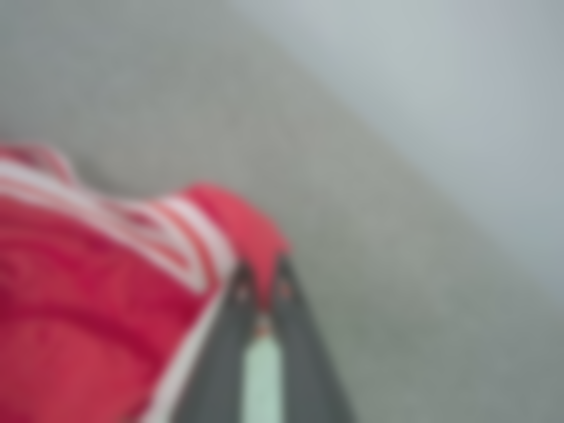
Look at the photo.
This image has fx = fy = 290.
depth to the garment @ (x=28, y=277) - 13.5 cm
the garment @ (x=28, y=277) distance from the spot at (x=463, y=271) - 28.8 cm
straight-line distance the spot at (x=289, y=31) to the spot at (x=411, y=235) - 35.9 cm
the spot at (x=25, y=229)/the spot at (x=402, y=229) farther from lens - The spot at (x=402, y=229)
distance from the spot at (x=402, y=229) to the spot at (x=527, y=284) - 11.8 cm
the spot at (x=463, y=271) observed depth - 23.0 cm
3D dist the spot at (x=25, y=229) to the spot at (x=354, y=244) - 20.3 cm
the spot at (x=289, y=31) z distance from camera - 43.8 cm
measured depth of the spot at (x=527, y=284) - 24.4 cm
